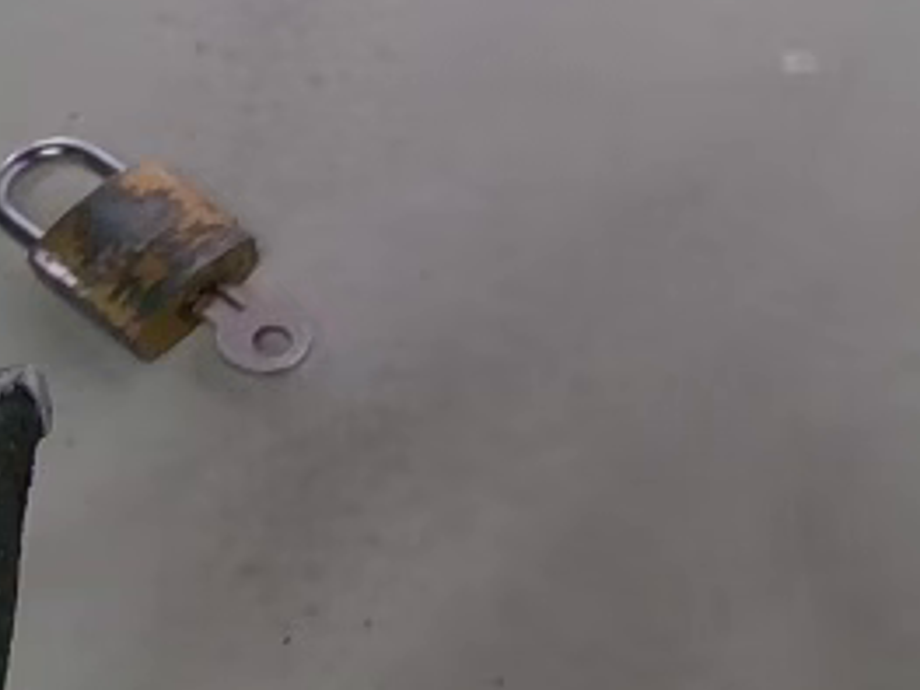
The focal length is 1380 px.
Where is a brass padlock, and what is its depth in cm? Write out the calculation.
Position in the image: (145, 257)
Edges: (102, 327), (204, 194)
Size in pixels = sqrt((204 - 102)^2 + (327 - 194)^2) = 168 px
Real size ≈ 2.5 cm
Depth = focal length * real size / size in pixels = 1380 * 2.5 / 168 = 20.5 cm
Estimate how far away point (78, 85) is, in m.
0.228
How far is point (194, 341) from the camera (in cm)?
19.4
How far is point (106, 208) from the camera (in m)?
0.199
